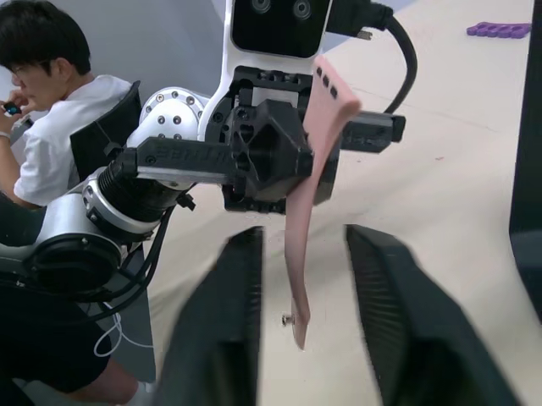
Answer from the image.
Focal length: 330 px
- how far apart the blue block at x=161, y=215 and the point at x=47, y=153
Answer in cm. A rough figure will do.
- no blue block in this image
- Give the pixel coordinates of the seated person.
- x=52, y=118
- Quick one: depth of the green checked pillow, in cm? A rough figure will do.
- no green checked pillow visible
